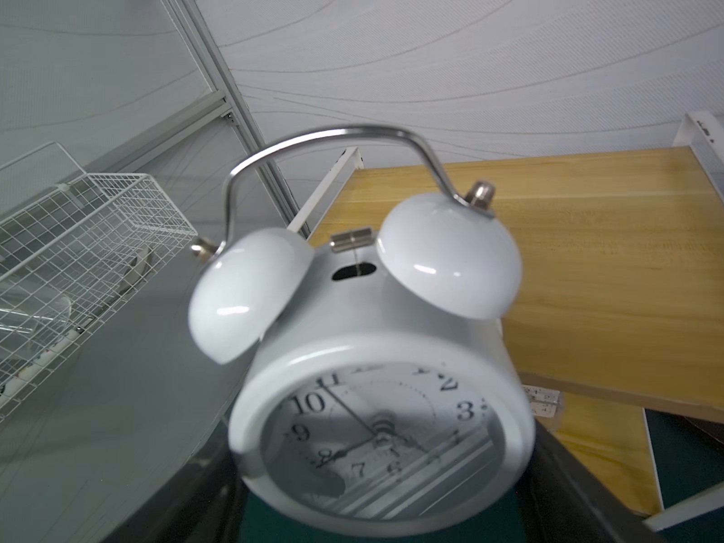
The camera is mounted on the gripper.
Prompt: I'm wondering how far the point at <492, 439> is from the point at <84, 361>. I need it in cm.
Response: 55.5 centimeters

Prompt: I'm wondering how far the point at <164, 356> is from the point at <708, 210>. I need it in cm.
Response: 66.6 centimeters

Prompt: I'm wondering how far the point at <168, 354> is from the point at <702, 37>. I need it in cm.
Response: 79.4 centimeters

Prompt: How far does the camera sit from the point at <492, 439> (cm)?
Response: 7.7 centimeters

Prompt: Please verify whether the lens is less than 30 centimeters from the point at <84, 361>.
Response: Nope

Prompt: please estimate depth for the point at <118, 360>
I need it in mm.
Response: 474 millimeters

